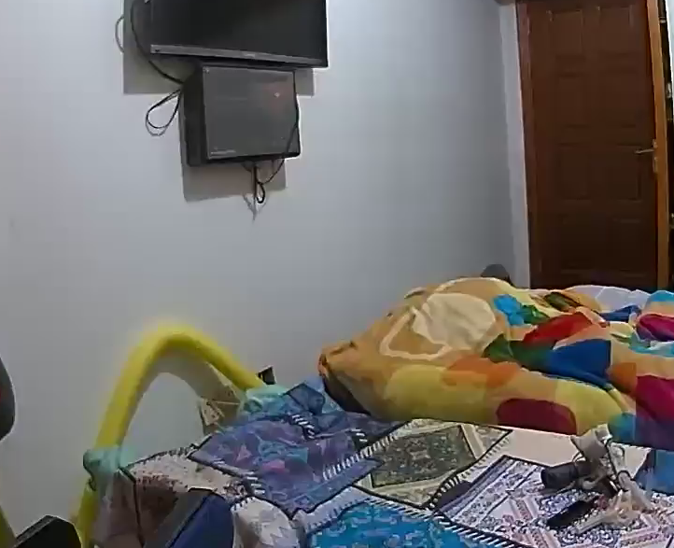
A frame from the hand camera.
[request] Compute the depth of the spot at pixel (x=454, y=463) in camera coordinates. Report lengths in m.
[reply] approx. 0.78 meters
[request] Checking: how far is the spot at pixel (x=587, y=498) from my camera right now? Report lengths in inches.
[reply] approx. 24 inches
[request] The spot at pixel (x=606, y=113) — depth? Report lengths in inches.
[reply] approx. 111 inches
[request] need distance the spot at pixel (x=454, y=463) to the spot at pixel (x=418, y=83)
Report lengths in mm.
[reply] approx. 2084 millimeters
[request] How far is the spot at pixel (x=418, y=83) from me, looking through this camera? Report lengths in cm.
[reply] approx. 251 centimeters
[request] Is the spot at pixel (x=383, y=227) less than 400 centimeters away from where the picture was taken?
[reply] yes
